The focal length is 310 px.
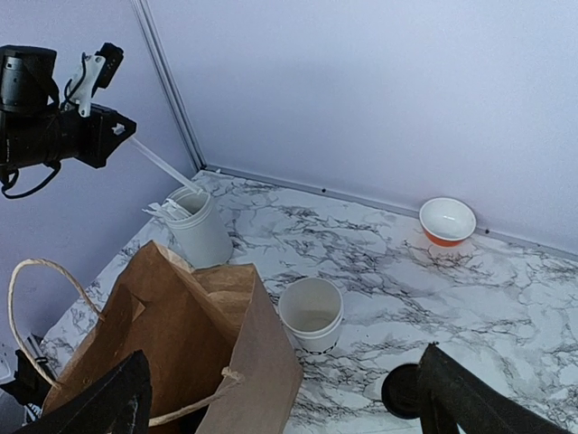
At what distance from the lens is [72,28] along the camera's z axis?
53.2 centimetres

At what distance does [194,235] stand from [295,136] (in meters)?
0.332

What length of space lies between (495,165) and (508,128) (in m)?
0.081

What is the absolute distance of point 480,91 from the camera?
424mm

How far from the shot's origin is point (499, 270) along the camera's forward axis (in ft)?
1.638

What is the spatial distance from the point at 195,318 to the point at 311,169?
50.9 cm

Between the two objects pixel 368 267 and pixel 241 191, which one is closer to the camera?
pixel 368 267

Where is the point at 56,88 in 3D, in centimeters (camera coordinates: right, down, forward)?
(-22.8, -12.8, 24.1)

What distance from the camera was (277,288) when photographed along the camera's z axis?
0.585 meters

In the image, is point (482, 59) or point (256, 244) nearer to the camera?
point (482, 59)

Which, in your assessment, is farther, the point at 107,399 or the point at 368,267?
the point at 368,267

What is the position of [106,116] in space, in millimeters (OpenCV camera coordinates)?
(-197, -110, 301)

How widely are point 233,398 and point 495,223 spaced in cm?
63.1

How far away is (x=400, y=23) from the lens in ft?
1.391

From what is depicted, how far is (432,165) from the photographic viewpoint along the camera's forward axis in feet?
1.885

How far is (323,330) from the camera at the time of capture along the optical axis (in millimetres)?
377

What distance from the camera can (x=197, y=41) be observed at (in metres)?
0.665

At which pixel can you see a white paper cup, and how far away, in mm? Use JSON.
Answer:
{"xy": [312, 316], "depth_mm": 453}
